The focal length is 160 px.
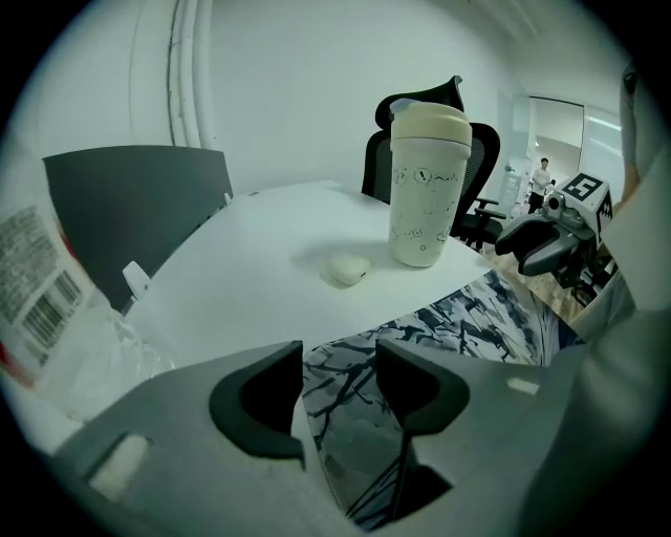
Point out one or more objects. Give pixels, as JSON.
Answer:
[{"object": "mat", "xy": [346, 421]}]

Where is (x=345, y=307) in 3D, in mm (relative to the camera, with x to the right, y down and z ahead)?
(9, 42, 152)

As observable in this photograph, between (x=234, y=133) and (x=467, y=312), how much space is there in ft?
3.59

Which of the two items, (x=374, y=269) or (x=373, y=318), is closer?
(x=373, y=318)

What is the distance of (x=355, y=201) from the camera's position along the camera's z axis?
46.9cm

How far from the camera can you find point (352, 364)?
4.23 inches

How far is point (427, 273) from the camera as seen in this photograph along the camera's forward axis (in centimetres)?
18.7

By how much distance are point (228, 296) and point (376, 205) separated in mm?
427

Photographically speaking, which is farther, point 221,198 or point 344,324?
point 221,198

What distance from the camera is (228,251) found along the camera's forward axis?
0.837 ft

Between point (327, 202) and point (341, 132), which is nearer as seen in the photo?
point (327, 202)

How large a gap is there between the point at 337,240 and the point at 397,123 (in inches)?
7.31

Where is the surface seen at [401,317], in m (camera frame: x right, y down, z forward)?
(0.061, 0.049, 0.139)

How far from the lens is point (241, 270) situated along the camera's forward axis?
0.683ft

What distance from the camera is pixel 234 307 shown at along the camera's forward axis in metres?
0.15

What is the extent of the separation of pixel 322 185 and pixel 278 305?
78.7cm

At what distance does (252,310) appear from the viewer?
5.91 inches

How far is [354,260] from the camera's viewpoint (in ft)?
0.62
